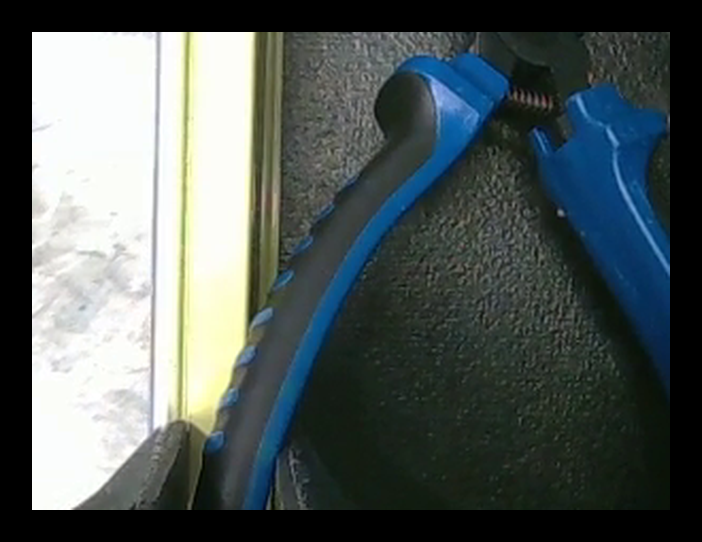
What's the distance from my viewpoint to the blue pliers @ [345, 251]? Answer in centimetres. 13.7 centimetres.
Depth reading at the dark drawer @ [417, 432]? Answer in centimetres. 19.9 centimetres.
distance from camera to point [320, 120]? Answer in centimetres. 20.9 centimetres.
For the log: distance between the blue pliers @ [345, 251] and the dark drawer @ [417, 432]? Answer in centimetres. 7.7 centimetres.
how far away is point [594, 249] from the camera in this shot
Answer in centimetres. 19.0 centimetres.
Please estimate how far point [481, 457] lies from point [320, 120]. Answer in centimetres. 9.0 centimetres.
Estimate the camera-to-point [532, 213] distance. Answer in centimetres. 20.0 centimetres.
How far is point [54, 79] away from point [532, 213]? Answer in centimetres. 12.6 centimetres.
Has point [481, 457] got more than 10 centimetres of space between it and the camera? Yes.
